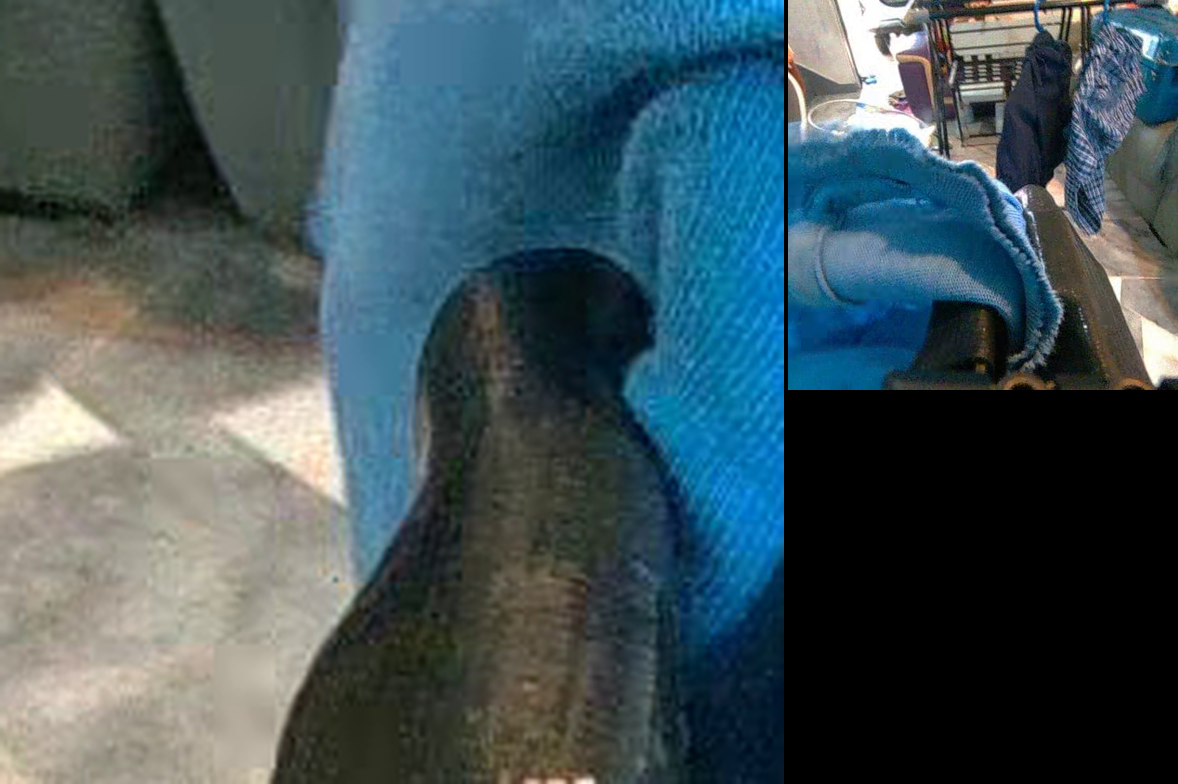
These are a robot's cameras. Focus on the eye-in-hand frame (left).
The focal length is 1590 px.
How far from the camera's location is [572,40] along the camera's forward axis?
0.286 ft

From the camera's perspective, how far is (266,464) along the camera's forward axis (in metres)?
1.281

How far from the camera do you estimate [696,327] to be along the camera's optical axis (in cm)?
7.1

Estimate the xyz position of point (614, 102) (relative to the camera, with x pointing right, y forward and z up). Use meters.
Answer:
(0.012, 0.085, 0.016)

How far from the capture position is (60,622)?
1177 mm

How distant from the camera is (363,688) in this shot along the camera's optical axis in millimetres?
63

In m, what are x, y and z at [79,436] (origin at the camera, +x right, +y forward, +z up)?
(-0.247, 1.318, -0.034)

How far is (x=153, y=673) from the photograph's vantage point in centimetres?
113.8

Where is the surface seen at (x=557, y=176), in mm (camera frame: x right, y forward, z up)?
(10, 91, 13)

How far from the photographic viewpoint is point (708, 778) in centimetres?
6.8

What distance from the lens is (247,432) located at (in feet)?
4.292

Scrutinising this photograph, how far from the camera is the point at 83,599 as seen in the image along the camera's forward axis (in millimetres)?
1190
